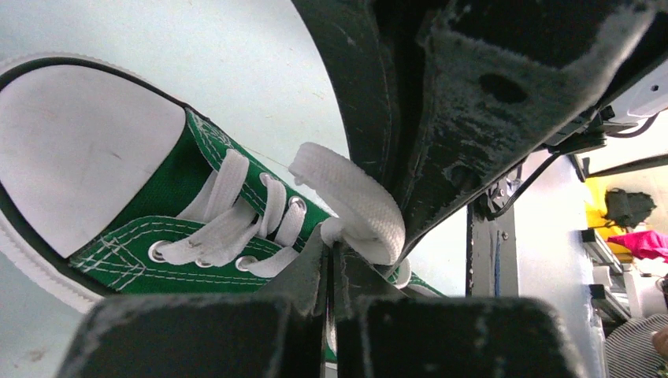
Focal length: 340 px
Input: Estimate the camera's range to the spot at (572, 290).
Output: 61.1 centimeters
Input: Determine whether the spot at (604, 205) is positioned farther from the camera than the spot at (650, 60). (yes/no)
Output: yes
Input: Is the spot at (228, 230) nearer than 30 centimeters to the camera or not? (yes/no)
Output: yes
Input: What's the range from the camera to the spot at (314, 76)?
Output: 25.9 centimeters
